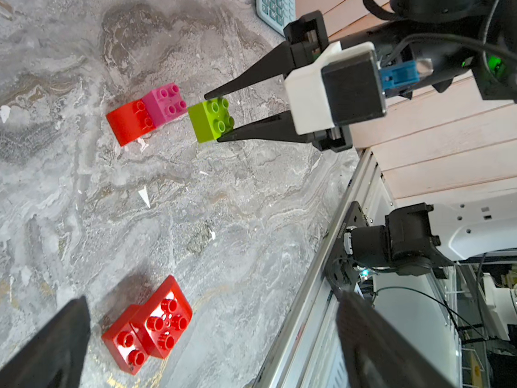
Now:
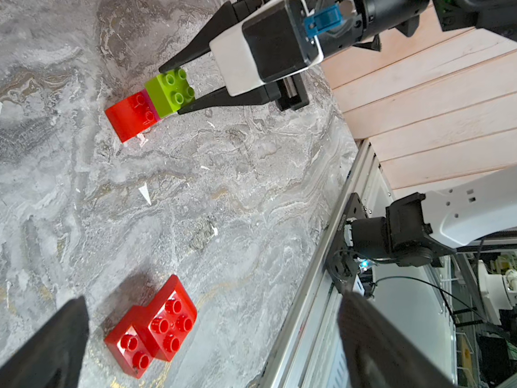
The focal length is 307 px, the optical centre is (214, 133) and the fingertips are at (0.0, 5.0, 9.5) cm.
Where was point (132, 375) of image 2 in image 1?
[128, 372]
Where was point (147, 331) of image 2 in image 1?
[143, 328]
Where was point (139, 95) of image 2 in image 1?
[140, 102]
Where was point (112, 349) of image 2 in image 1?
[110, 345]
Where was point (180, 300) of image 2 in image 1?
[175, 300]
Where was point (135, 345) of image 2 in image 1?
[131, 343]
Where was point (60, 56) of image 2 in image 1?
[66, 64]
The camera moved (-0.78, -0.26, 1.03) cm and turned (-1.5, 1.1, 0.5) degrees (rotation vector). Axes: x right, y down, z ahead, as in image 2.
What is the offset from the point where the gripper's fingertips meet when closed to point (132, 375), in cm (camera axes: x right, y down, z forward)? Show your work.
Same point in image 1: (128, 372)
Lens distortion: small
Without the rotation = (128, 372) rotated by (1.5, -1.1, -0.5) degrees = (125, 361)
Shift in y = 361 − 375 = -14 px
Pixels from centre = 361 − 133 = 228 px
Depth = (focal length × move down − pixels from centre × move ahead) ÷ shift = (307 × (-0.26) − 228 × 1.03) ÷ (-14) = (-79.82 − 234.84) ÷ (-14) = -314.66 ÷ (-14) = 22.5 cm
Right of the camera ≈ -6.0 cm
Down from the camera ≈ 16.6 cm
Offset = (right, down, depth) − fingertips = (-6.0, 16.6, 22.5) − (0.0, 5.0, 9.5) = (-6.0, 11.6, 13.0) cm
Between the fingers? no
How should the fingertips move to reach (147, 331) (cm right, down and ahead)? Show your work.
Same point in image 1: (143, 328)
Lens distortion: small
Without the rotation = (143, 328) rotated by (1.5, -1.1, -0.5) degrees = (140, 318)
Shift in y = 318 − 331 = -13 px
Pixels from centre = 318 − 133 = 185 px
Depth = (focal length × move down − pixels from centre × move ahead) ÷ shift = (307 × (-0.26) − 185 × 1.03) ÷ (-13) = (-79.82 − 190.55) ÷ (-13) = -270.37 ÷ (-13) = 20.8 cm
Right of the camera ≈ -4.6 cm
Down from the camera ≈ 12.5 cm
Offset = (right, down, depth) − fingertips = (-4.6, 12.5, 20.8) − (0.0, 5.0, 9.5) = (-4.6, 7.5, 11.3) cm
Between the fingers? no
